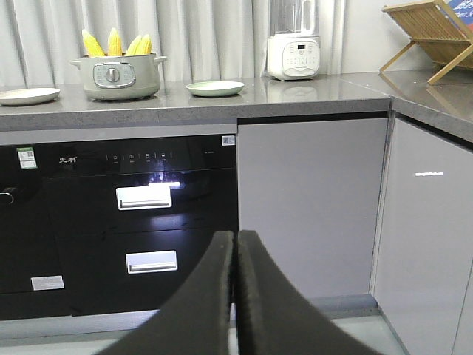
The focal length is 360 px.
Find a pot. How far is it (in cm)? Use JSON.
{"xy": [111, 78], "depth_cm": 113.2}
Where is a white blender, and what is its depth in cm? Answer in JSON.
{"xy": [294, 40], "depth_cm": 139.7}
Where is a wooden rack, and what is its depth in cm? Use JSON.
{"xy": [432, 25], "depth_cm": 130.2}
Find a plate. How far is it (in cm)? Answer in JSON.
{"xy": [37, 95], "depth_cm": 112.9}
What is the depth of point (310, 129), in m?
1.09
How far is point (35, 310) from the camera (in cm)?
125.7
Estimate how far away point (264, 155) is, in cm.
111.4
